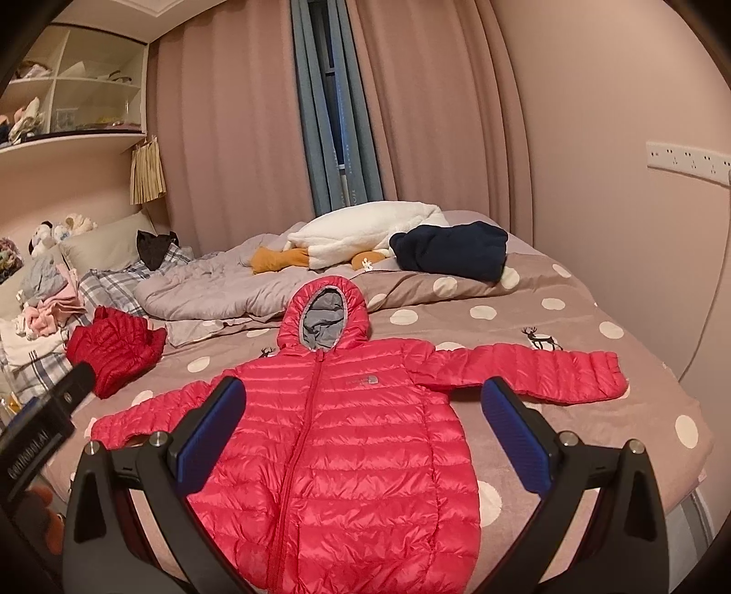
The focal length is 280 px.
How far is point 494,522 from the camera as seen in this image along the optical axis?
0.718 feet

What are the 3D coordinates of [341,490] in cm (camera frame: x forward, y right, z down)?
(27.0, -2.9, 22.3)

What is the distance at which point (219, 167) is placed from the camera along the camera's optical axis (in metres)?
1.30

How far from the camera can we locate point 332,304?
66.6 centimetres

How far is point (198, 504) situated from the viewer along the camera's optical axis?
0.803 feet

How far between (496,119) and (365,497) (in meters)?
1.54

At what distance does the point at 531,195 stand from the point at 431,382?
1.32m

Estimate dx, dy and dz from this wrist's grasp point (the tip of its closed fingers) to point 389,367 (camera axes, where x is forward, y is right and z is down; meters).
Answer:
(0.341, 0.038, 0.081)

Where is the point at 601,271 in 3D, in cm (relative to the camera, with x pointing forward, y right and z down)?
(83.1, 95.1, -11.0)

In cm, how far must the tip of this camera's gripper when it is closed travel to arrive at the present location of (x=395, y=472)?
22.8

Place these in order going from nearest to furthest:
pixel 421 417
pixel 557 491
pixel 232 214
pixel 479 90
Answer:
pixel 557 491, pixel 421 417, pixel 479 90, pixel 232 214

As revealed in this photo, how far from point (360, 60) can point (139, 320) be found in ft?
4.76

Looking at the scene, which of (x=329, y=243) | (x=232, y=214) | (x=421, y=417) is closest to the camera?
(x=421, y=417)

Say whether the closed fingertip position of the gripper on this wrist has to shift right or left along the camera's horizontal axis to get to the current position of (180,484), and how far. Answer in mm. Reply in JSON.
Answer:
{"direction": "left", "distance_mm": 55}

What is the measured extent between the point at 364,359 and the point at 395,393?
0.11 metres

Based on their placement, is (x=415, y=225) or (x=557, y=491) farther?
(x=415, y=225)

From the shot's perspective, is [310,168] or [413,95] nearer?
[413,95]

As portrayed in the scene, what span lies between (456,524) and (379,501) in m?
0.09

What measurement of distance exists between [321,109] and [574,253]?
4.590 ft

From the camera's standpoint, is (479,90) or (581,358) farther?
(479,90)

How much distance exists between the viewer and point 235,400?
0.333 feet

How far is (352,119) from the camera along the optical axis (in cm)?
116.8

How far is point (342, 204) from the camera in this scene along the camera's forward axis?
1383 millimetres

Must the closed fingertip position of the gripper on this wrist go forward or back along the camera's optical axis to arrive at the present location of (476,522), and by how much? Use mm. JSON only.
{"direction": "forward", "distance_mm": 80}

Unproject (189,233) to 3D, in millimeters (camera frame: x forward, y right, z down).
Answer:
(1453, -1097, -405)

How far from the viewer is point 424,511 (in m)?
0.23

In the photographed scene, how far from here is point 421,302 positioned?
2.300ft
